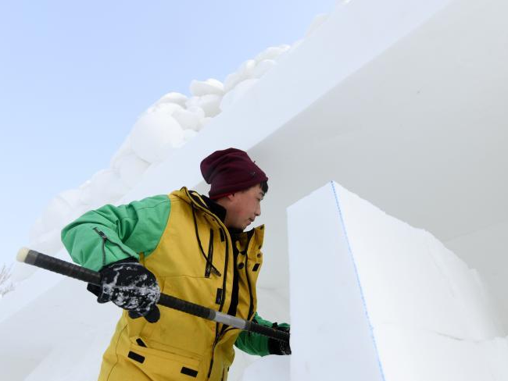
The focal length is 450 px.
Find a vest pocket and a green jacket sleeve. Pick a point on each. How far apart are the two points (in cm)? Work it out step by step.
Vest pocket: at (164, 363), depth ~ 145.8 cm
Green jacket sleeve: at (117, 232), depth ~ 152.4 cm
Offset in the image plane ~ 46.2 cm
Depth offset = 152.4 - 145.8 = 6.6 cm
Straight-line distance = sqrt(offset in the image plane**2 + depth offset**2) = sqrt(46.2**2 + 6.6**2) = 46.7 cm
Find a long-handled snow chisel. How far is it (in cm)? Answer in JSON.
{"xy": [162, 300], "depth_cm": 135.6}
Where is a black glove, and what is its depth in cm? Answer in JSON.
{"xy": [129, 289], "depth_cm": 127.1}
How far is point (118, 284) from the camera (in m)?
1.264
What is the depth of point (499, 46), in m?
1.885
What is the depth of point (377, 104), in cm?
211.2
